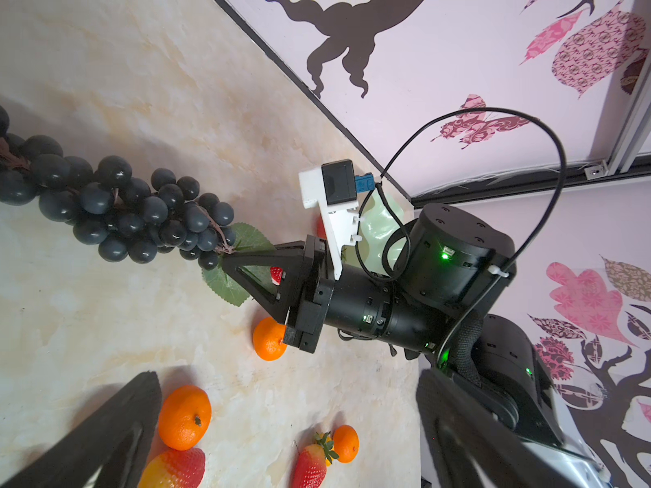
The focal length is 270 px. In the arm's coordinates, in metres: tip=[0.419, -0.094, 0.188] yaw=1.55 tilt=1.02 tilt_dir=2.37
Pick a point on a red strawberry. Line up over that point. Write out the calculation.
Red strawberry: pixel (275, 270)
Where the gripper would land: (111, 337)
Gap right in the picture ≈ 0.118 m
Gap up in the picture ≈ 0.051 m
Picture right, in the arm's axes = (cos(yaw), sin(yaw)) = (cos(1.55), sin(1.55)) = (0.021, 1.000)
Picture up, in the arm's axes = (-sin(yaw), cos(yaw)) = (-1.000, 0.021)
Move = gap right × picture right + gap up × picture up = 0.118 × (0.021, 1.000) + 0.051 × (-1.000, 0.021) = (-0.049, 0.119) m
Goal = tip + move = (0.419, -0.094) + (-0.049, 0.119) = (0.370, 0.025) m
Length of the move = √((-0.049)² + 0.119²) = 0.129 m
Lined up before moving (within 0.02 m)? 0.129 ≥ 0.02, so no
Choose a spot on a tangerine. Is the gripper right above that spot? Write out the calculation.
Tangerine: pixel (186, 410)
Where the gripper would land: (111, 337)
Gap right in the picture ≈ 0.052 m
Gap up in the picture ≈ -0.055 m
Picture right, in the arm's axes = (cos(yaw), sin(yaw)) = (cos(1.55), sin(1.55)) = (0.021, 1.000)
Picture up, in the arm's axes = (-sin(yaw), cos(yaw)) = (-1.000, 0.021)
Move = gap right × picture right + gap up × picture up = 0.052 × (0.021, 1.000) + (-0.055) × (-1.000, 0.021) = (0.056, 0.051) m
Goal = tip + move = (0.419, -0.094) + (0.056, 0.051) = (0.475, -0.043) m
Length of the move = √(0.056² + 0.051²) = 0.076 m
Lined up (within 0.02 m)? 0.076 ≥ 0.02, so no
